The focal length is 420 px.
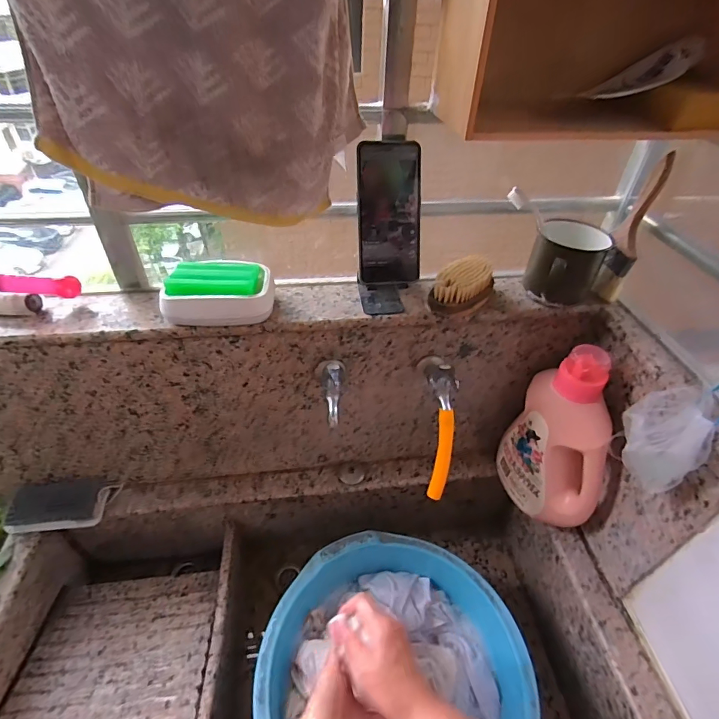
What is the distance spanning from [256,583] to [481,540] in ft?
1.574

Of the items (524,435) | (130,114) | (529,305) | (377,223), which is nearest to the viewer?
(130,114)

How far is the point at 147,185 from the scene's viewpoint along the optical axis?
43.5cm

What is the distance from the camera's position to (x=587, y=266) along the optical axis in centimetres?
55.9

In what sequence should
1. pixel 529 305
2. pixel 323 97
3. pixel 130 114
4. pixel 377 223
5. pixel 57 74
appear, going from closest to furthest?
pixel 57 74, pixel 130 114, pixel 323 97, pixel 377 223, pixel 529 305

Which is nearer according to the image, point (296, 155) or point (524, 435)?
point (296, 155)

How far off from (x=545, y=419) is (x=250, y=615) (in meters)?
0.627

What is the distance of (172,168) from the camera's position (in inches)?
17.02

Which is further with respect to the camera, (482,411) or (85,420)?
(482,411)

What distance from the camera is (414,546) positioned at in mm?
721

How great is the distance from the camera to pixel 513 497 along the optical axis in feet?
2.370

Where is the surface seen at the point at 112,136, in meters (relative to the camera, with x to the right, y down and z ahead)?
(-0.230, -0.207, 0.395)

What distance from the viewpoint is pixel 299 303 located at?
0.579 metres

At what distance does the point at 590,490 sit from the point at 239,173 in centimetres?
62.3

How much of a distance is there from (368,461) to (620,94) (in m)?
0.624

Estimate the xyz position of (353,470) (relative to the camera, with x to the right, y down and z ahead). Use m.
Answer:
(-0.010, 0.196, 0.748)

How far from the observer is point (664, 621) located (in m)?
0.525

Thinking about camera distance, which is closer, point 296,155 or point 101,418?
point 296,155

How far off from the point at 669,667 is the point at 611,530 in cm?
16.3

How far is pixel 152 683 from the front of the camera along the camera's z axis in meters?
0.599

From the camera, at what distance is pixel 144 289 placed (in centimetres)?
59.0

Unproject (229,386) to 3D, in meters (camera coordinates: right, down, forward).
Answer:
(-0.188, 0.039, 0.614)

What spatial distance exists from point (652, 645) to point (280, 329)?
625 millimetres
